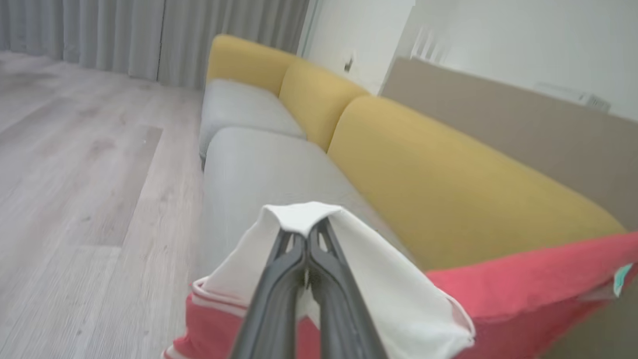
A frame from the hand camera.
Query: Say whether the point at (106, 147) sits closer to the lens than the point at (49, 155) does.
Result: No.
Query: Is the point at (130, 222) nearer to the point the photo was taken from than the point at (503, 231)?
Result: No.
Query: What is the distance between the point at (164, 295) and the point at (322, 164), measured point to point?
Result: 2.5 feet.
